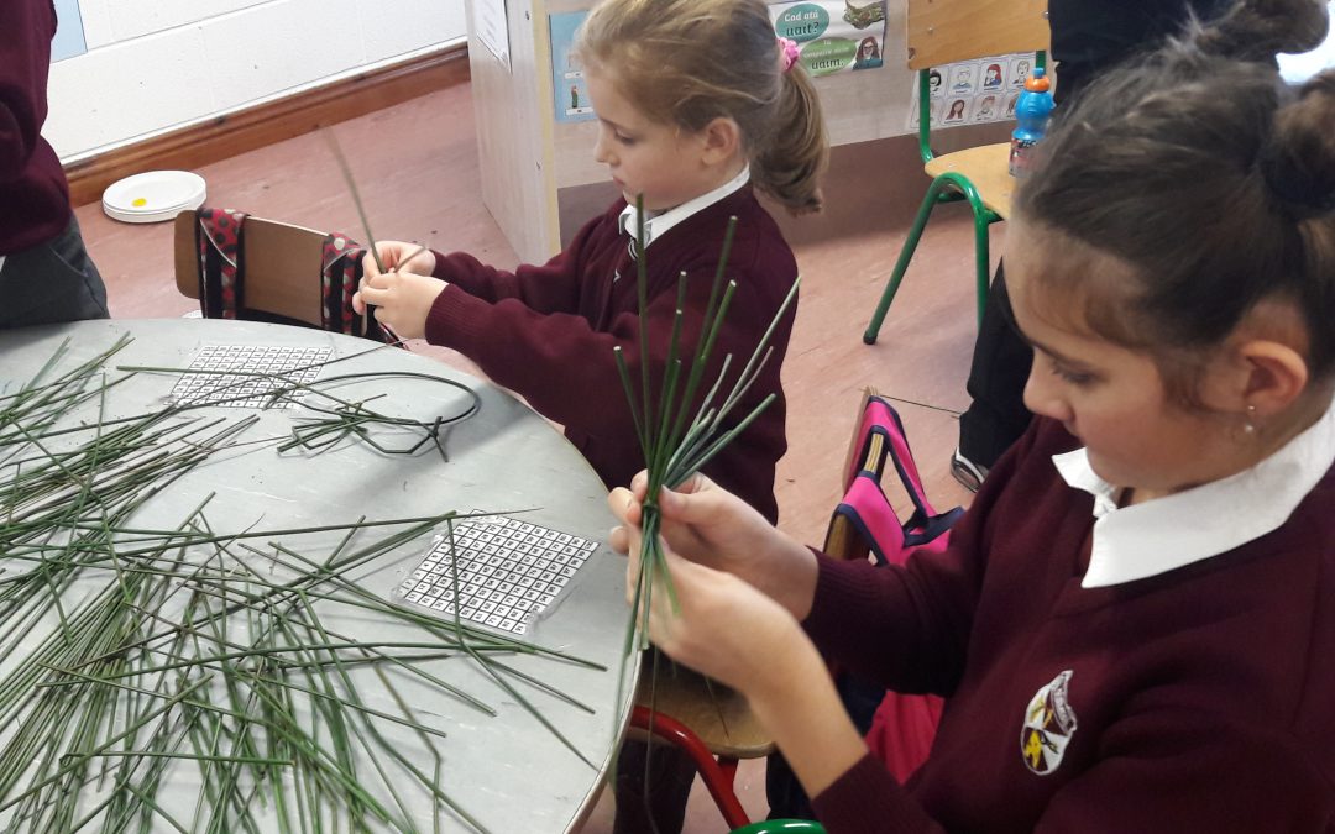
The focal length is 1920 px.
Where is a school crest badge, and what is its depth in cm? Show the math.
Position in the image: (1048, 727)
Edges: (1036, 772), (1066, 670)
Apparent size = √((1066 − 1036)² + (772 − 670)²) = 106 px
Real size ≈ 7.2 cm
Distance from the camera = focal length × real size ÷ apparent size = 1920 × 7.2 ÷ 106 = 130.4 cm
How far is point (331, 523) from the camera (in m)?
1.523
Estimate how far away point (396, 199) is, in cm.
353.5
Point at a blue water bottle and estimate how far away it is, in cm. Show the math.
Position in the image: (1030, 120)
Edges: (1017, 176), (1041, 67)
Apparent size = √((1041 − 1017)² + (176 − 67)²) = 112 px
Real size ≈ 15.3 cm
Distance from the camera = focal length × real size ÷ apparent size = 1920 × 15.3 ÷ 112 = 262.3 cm
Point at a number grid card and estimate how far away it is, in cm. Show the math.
Position in the image: (497, 572)
Edges: (396, 594), (596, 549)
Apparent size = √((596 − 396)² + (594 − 549)²) = 205 px
Real size ≈ 15.8 cm
Distance from the camera = focal length × real size ÷ apparent size = 1920 × 15.8 ÷ 205 = 148.0 cm
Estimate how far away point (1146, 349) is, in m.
1.214
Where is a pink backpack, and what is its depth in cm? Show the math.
Position in the image: (889, 546)
Edges: (870, 391), (905, 779)
Apparent size = √((905 − 870)² + (779 − 391)²) = 390 px
Real size ≈ 32.6 cm
Distance from the camera = focal length × real size ÷ apparent size = 1920 × 32.6 ÷ 390 = 160.5 cm
